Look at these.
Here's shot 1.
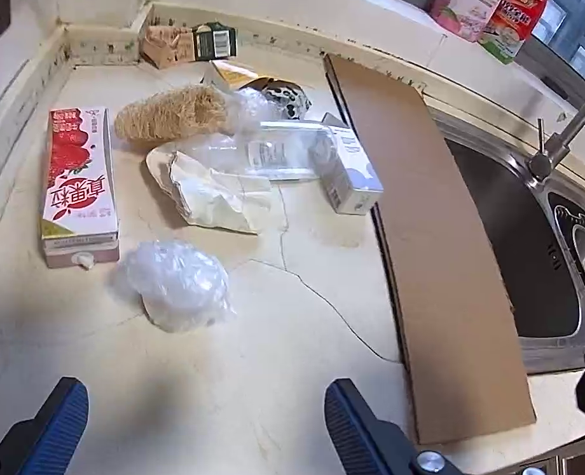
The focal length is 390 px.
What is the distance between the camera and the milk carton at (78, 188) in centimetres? 23.9
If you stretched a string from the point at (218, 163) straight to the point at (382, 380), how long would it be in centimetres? 21.4
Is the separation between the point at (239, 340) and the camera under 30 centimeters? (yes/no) yes
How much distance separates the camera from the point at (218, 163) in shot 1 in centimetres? 31.5
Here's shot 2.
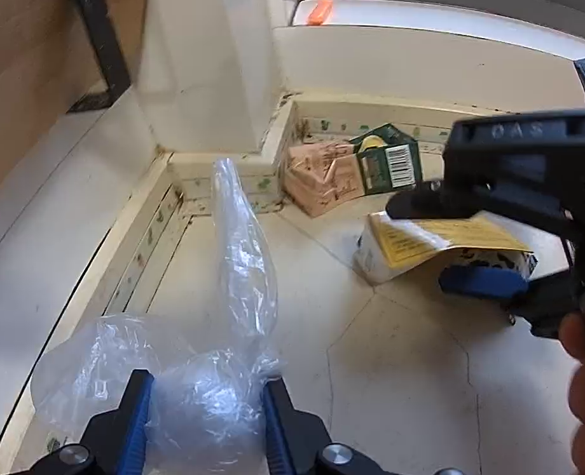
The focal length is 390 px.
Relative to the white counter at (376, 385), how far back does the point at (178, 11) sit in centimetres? 3.9
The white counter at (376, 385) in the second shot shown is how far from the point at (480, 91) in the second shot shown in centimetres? 30.1
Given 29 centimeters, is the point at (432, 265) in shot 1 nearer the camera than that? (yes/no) no
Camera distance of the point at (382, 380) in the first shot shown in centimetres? 27.9
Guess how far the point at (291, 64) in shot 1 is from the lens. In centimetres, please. 52.0
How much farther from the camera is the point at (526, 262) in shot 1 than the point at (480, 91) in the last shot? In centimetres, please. 16.9
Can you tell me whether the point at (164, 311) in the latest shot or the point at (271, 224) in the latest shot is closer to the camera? point at (164, 311) in the latest shot
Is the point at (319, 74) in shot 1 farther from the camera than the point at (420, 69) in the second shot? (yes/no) yes
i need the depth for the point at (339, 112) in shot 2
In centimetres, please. 37.1
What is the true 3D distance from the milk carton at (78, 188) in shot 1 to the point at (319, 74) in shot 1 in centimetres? 39.6
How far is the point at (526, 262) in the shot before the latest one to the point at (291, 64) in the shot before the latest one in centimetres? 43.9
